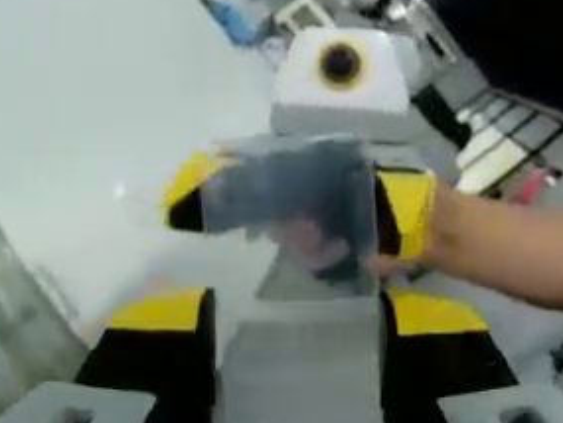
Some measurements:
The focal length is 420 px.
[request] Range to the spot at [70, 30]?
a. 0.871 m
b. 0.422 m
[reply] b
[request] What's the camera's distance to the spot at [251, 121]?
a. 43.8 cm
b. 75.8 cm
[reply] b
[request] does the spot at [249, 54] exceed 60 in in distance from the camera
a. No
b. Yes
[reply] a
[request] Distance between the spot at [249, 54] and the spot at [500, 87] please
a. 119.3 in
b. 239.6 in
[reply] b
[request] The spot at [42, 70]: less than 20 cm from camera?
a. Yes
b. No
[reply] b
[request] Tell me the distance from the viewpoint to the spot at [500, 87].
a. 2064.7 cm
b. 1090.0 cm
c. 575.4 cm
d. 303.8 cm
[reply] c
